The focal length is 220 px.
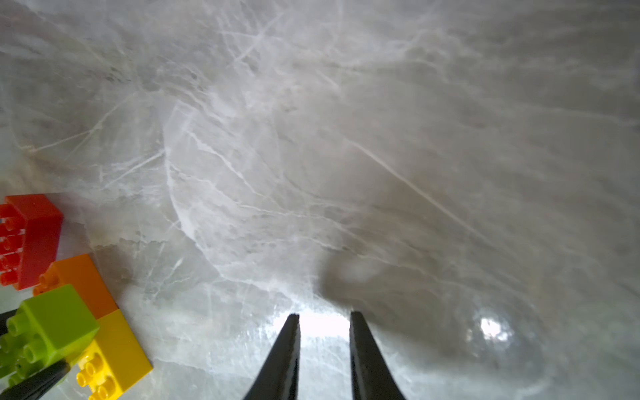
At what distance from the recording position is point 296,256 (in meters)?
0.112

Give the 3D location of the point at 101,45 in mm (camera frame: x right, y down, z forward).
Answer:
(-139, -92, 144)

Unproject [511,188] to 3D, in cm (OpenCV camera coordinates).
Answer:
(6.9, -0.4, 8.0)

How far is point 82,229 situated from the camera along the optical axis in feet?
0.561

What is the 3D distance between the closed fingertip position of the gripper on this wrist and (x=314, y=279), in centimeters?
2.1

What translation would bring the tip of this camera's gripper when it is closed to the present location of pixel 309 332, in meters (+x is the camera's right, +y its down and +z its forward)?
(-0.005, 0.013, 0.019)

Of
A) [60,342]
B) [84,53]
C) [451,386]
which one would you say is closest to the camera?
[451,386]

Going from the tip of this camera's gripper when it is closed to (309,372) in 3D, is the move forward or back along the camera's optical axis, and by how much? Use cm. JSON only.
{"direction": "forward", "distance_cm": 2.1}

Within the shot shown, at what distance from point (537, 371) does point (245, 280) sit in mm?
130

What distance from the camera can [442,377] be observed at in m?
0.095

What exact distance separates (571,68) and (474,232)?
0.057 m

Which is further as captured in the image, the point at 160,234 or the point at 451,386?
the point at 160,234

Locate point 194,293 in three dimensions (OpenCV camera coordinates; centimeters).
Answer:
(-7.6, 5.4, 13.8)

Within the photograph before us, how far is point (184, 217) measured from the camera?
0.442 ft

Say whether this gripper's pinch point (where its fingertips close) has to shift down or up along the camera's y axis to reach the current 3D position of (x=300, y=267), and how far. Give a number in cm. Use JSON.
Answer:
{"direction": "up", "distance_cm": 1.9}

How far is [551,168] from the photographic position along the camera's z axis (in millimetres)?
76

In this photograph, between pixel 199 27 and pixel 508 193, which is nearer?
pixel 508 193

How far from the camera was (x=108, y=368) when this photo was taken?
14.7 centimetres

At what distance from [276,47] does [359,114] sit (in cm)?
5.0

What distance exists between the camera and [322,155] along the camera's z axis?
102mm

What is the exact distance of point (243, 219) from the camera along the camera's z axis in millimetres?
120

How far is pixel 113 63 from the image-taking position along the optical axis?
14.1cm

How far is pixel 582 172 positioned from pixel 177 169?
180 mm

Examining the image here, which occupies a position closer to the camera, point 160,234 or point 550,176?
point 550,176

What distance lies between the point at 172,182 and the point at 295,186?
0.267 ft

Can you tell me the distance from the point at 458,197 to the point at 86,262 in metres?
0.245

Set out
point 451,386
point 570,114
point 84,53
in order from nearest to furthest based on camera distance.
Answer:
point 570,114 < point 451,386 < point 84,53
